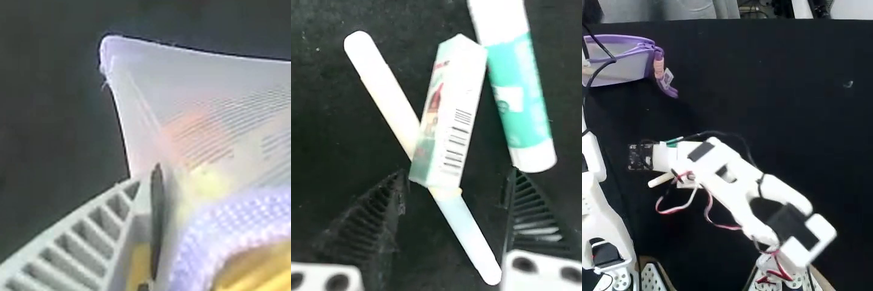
farther from viewpoint the spot at x=222, y=237 vs the spot at x=216, y=35:
The spot at x=216, y=35.
estimated depth of the spot at x=50, y=54:
13 in.
true distance the spot at x=222, y=237 to the spot at x=288, y=48:
9 in.
3D distance between the spot at x=216, y=35 and the spot at x=50, y=54:
3 in.
